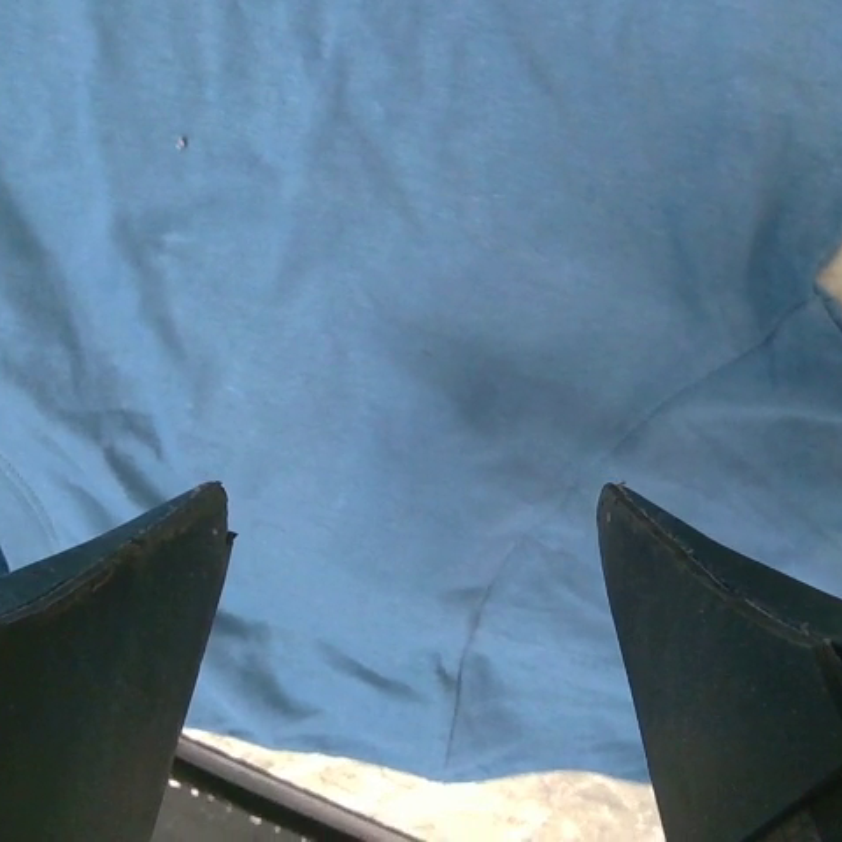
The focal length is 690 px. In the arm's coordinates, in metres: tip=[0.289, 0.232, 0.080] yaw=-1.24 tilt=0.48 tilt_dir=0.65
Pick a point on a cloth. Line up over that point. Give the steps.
Cloth: pixel (416, 272)
Going straight down, the gripper lands at: (454, 396)
Error right in the picture ≈ -0.010 m
Error up in the picture ≈ 0.036 m
Picture right, in the arm's axes = (cos(yaw), sin(yaw)) = (cos(-1.24), sin(-1.24)) = (0.325, -0.946)
Picture up, in the arm's axes = (-sin(yaw), cos(yaw)) = (0.946, 0.325)
Move = error right × picture right + error up × picture up = -0.010 × (0.325, -0.946) + 0.036 × (0.946, 0.325) = (0.031, 0.021) m
Goal = tip + move = (0.289, 0.232) + (0.031, 0.021) = (0.320, 0.253) m
Length of the move = √(0.031² + 0.021²) = 0.037 m
Lined up before the move (within 0.02 m)? 0.037 ≥ 0.02, so no
